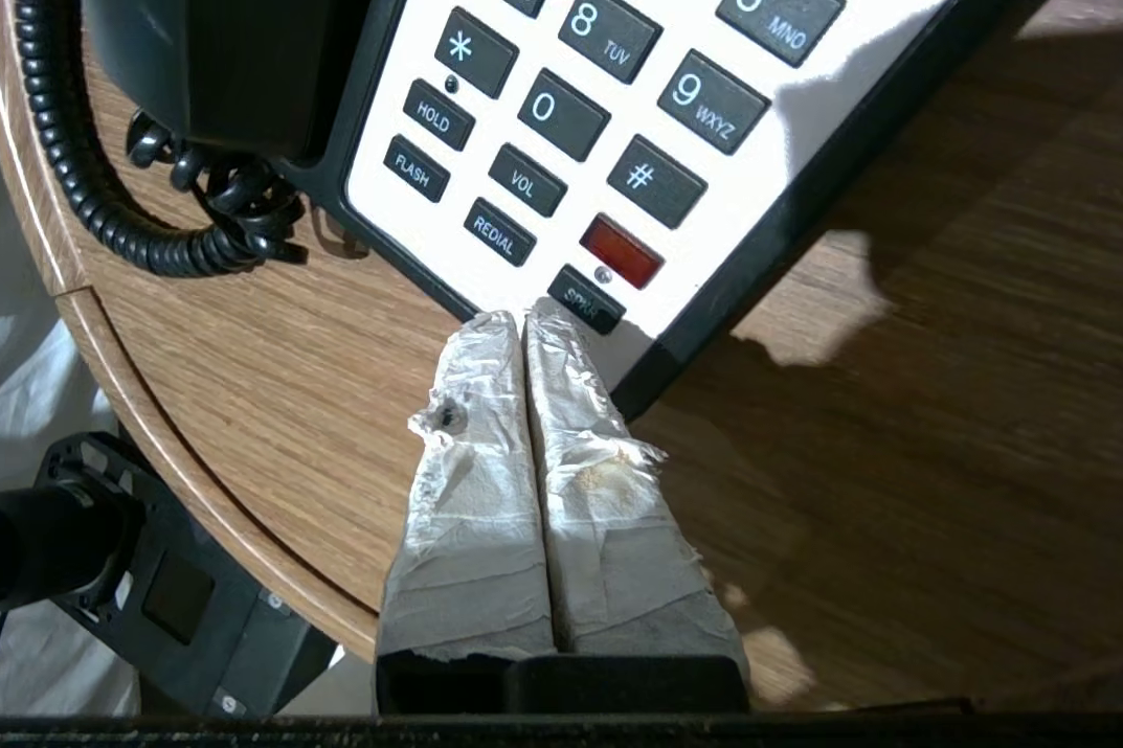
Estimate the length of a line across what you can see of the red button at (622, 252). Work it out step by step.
Real span ≈ 1.4 cm
Edges: (589, 226), (653, 277)
Span in pixels = √((653 − 589)² + (277 − 226)²) = 82 px
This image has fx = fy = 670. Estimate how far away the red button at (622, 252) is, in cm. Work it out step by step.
Depth = focal length × real span / span in pixels = 670 × 1.4 / 82 = 11.4 cm
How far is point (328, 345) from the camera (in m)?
0.20
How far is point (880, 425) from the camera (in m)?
0.13
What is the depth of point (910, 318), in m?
0.12
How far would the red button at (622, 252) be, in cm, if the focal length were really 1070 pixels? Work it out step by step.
Depth = focal length × real span / span in pixels = 1070 × 1.4 / 82 = 18.3 cm
